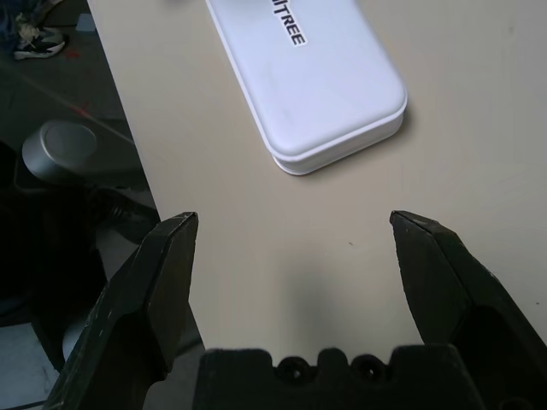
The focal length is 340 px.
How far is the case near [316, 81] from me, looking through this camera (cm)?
I'd estimate 20 centimetres.
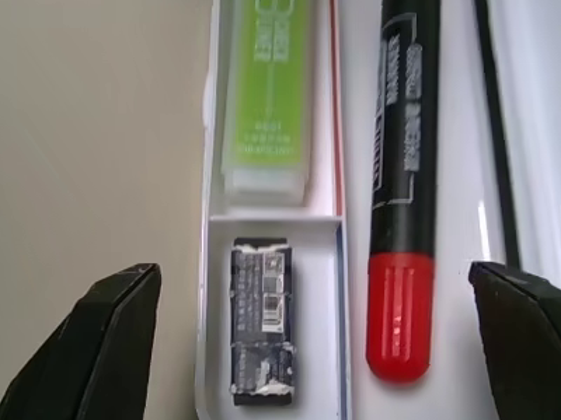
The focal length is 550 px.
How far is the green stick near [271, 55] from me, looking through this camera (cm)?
I'd estimate 16 centimetres.
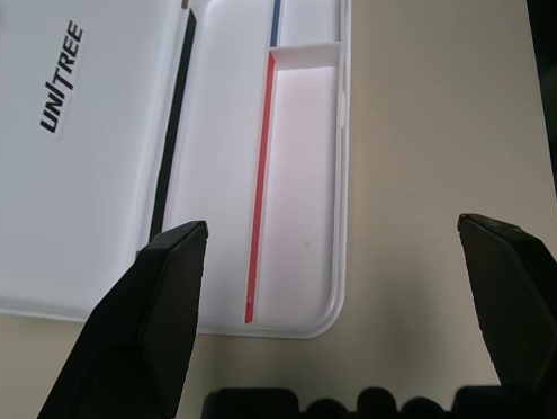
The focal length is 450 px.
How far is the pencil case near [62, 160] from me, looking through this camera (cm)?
I'd estimate 18 centimetres.
